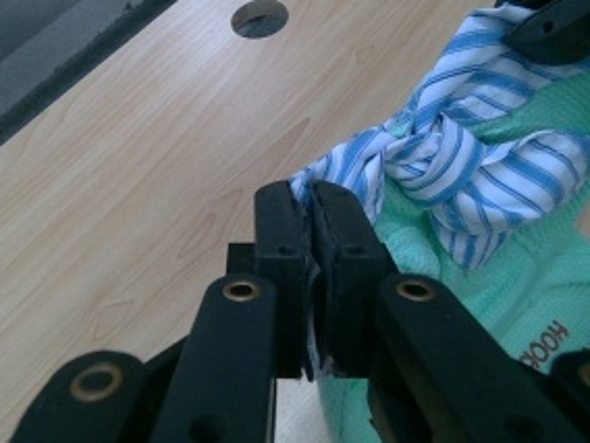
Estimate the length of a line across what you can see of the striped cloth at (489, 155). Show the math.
Actual span ~ 4.7 cm
Endpoints: (422, 81), (543, 215)
Span in pixels = sqrt((543 - 422)**2 + (215 - 81)**2) = 181 px
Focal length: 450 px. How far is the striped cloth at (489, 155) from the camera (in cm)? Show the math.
Distance = focal length * actual span / span in pixels = 450 * 4.7 / 181 = 11.7 cm
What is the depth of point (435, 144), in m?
0.107
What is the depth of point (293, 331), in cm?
7.9
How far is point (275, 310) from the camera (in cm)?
6.7
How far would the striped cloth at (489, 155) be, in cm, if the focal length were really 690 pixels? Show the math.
Distance = focal length * actual span / span in pixels = 690 * 4.7 / 181 = 17.9 cm
